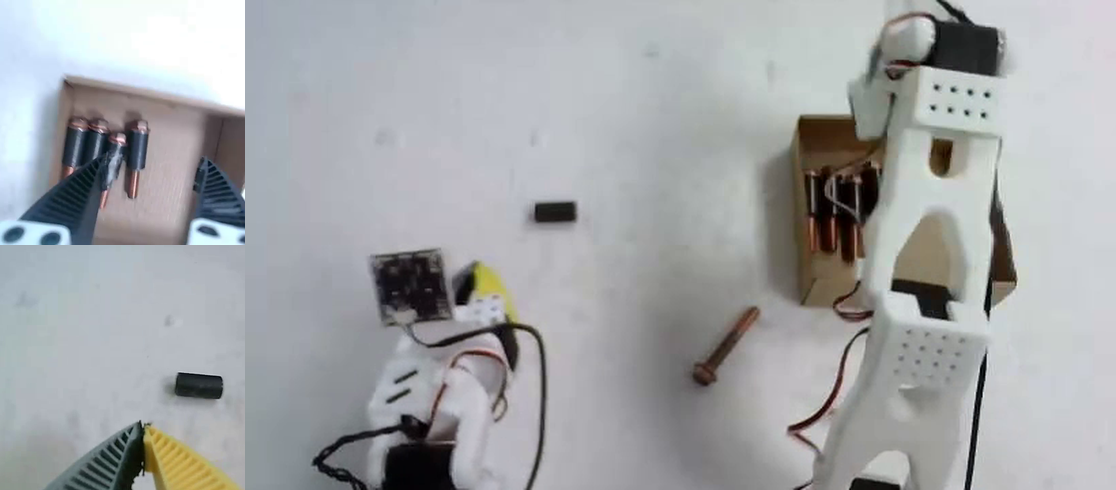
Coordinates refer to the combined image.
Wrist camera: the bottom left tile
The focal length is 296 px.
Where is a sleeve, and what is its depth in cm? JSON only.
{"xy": [199, 386], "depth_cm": 22.9}
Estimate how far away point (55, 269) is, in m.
0.33
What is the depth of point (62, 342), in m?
0.27
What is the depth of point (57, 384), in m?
0.24
